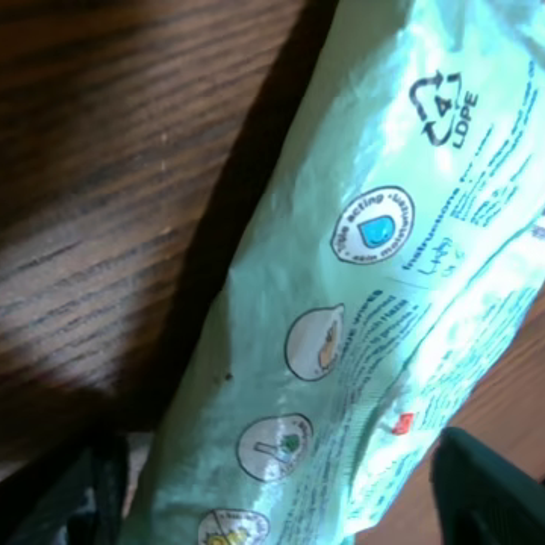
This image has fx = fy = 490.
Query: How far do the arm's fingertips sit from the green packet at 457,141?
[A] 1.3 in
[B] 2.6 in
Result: B
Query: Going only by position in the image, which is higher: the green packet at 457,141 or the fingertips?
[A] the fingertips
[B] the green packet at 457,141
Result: B
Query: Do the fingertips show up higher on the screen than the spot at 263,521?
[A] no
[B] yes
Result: B
